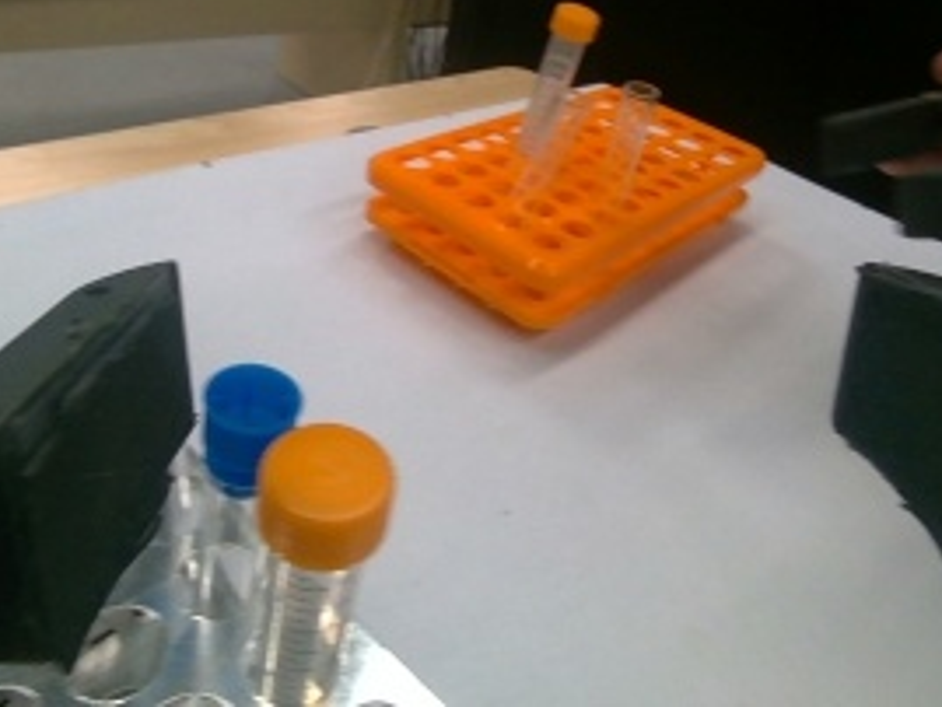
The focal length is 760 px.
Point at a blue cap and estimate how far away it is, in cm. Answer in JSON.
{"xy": [250, 400], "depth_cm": 13.1}
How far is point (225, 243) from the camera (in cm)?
39.1
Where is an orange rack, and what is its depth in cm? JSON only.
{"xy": [541, 250], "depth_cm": 33.9}
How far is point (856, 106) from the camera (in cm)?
108.5
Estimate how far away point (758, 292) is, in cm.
43.4
